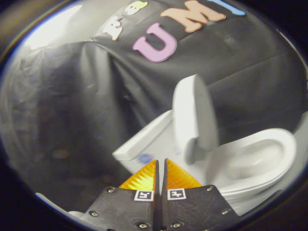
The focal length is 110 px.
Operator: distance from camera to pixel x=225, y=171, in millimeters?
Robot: I'd estimate 338 mm.
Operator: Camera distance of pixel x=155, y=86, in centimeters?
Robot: Depth: 79.0 cm.
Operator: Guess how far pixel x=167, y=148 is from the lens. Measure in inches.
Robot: The camera is 14.6 in from pixel x=167, y=148.
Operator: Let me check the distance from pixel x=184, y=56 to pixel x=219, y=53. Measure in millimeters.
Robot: I'd say 225 mm.
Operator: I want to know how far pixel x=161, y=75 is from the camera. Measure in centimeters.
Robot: 74.3 cm from the camera.
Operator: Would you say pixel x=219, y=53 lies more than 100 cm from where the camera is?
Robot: no
